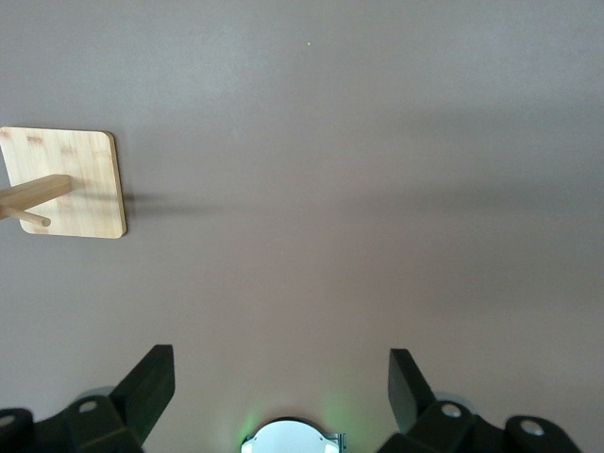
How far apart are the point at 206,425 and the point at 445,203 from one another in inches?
23.64

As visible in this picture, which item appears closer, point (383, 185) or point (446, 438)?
point (446, 438)

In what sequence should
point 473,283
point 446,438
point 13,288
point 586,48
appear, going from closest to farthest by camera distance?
point 446,438 < point 586,48 < point 473,283 < point 13,288

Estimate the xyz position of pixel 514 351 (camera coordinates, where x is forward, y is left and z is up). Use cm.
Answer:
(61.0, -35.3, -20.4)

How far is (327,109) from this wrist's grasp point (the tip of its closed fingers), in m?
0.395

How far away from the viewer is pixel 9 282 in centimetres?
60.9

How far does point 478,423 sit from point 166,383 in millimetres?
113

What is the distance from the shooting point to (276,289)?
1.930ft

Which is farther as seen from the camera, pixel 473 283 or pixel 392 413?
pixel 392 413

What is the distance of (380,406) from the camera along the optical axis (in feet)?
2.185

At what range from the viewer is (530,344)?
0.604 m

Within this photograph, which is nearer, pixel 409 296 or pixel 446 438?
pixel 446 438

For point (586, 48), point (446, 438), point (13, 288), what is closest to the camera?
point (446, 438)

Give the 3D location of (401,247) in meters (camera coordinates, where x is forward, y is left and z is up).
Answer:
(0.553, -0.146, -0.026)

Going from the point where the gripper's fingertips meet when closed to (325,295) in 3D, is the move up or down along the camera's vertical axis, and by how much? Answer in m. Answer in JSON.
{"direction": "down", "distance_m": 0.043}

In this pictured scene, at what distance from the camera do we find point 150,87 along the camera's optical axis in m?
0.487

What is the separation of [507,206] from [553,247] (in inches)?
4.03

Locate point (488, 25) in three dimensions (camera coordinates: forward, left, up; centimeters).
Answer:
(44.4, -22.5, 25.1)

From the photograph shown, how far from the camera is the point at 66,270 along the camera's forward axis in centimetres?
59.5

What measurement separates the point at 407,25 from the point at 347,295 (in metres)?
0.387

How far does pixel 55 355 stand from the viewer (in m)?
0.660

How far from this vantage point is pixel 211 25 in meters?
0.458

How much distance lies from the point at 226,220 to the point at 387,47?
1.059 feet

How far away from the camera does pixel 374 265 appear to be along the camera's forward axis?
0.565 m

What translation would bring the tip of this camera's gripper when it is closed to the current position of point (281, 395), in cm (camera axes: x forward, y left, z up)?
(50.4, 3.2, -24.1)

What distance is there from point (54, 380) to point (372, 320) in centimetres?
60.3

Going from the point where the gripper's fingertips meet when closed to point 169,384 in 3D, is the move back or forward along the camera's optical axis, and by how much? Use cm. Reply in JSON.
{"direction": "back", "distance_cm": 1.8}
